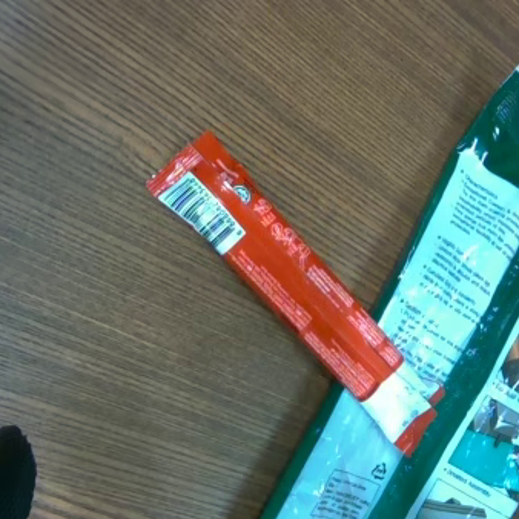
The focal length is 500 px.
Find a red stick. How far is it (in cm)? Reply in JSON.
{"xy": [277, 269], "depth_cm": 19.9}
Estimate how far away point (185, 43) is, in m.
0.188
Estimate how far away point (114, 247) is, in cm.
18.7
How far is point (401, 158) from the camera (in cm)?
22.7
